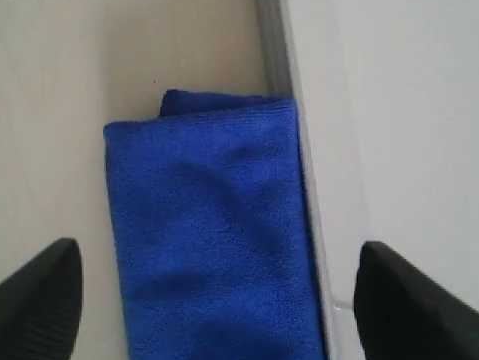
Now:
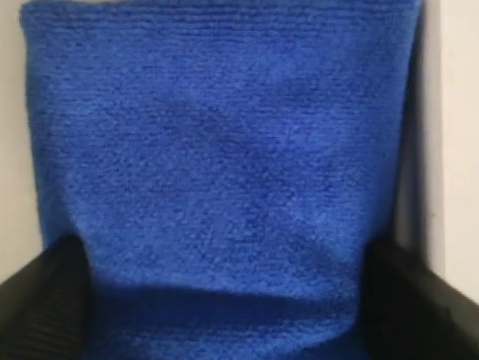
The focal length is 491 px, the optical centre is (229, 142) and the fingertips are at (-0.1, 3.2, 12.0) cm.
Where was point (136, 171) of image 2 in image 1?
[167, 199]
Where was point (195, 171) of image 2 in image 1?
[196, 196]
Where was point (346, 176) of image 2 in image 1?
[273, 193]
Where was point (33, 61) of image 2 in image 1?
[111, 150]
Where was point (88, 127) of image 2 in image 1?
[142, 180]
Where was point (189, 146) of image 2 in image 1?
[193, 184]
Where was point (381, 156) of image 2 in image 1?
[290, 181]
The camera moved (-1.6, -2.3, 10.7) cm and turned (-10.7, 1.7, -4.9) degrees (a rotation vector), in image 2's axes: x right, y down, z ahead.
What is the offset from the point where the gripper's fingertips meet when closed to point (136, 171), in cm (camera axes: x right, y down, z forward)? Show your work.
Same point in image 1: (167, 199)
Lens distortion: small
With the camera's turn undone = (167, 199) rotated by (10.7, -1.7, 4.9) degrees = (152, 101)
Disparity in y = 101 - 171 = -70 px
Pixels from centre = 101 - 142 = -41 px
Depth = (focal length * move down - pixels from centre * move ahead) / disparity = (491 * (-2.3) - (-41) * 10.7) / (-70) = (-1129.3 - (-438.7)) / (-70) = -690.6 / (-70) = 9.9 cm
Right of the camera = (x - centre x) * depth / focal length = (136 - 229) * 9.9 / 491 = -1.9 cm
Down from the camera = (y - centre y) * depth / focal length = (171 - 142) * 9.9 / 491 = 0.6 cm
From the fingertips = (right, down, depth) - fingertips = (-1.9, 0.6, 9.9) - (-0.1, 3.2, 12.0) = (-1.8, -2.6, -2.1) cm
Would closing now pinch that exact spot? no
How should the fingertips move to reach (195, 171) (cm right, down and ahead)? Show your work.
Same point in image 1: (196, 196)
Lens distortion: small
With the camera's turn undone = (196, 196) rotated by (10.7, -1.7, 4.9) degrees = (181, 100)
Disparity in y = 100 - 171 = -71 px
Pixels from centre = 100 - 142 = -42 px
Depth = (focal length * move down - pixels from centre * move ahead) / disparity = (491 * (-2.3) - (-42) * 10.7) / (-71) = (-1129.3 - (-449.4)) / (-71) = -679.9 / (-71) = 9.6 cm
Right of the camera = (x - centre x) * depth / focal length = (195 - 229) * 9.6 / 491 = -0.7 cm
Down from the camera = (y - centre y) * depth / focal length = (171 - 142) * 9.6 / 491 = 0.6 cm
From the fingertips = (right, down, depth) - fingertips = (-0.7, 0.6, 9.6) - (-0.1, 3.2, 12.0) = (-0.6, -2.6, -2.4) cm
Would closing now pinch that exact spot? no
